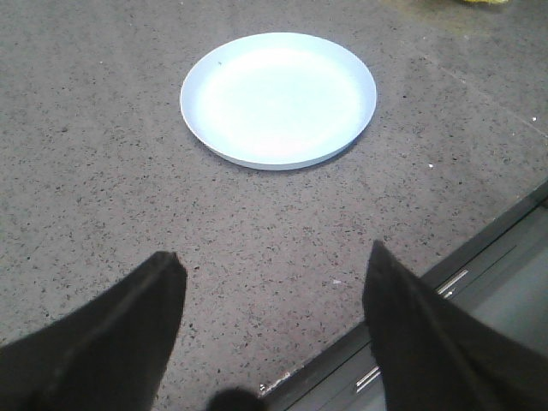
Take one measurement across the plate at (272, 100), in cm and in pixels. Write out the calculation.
Actual size: about 18.0 cm
Edge pixels: (181, 101), (375, 101)
Apparent size = 375 - 181 = 194 px
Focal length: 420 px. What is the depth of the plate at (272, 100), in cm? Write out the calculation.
Depth = focal length * actual size / apparent size = 420 * 18.0 / 194 = 39.0 cm
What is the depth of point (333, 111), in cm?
39.6
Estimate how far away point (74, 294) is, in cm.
29.9
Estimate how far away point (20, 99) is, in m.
0.428
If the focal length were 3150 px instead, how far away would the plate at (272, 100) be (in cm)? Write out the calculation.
Depth = focal length * actual size / apparent size = 3150 * 18.0 / 194 = 292.3 cm
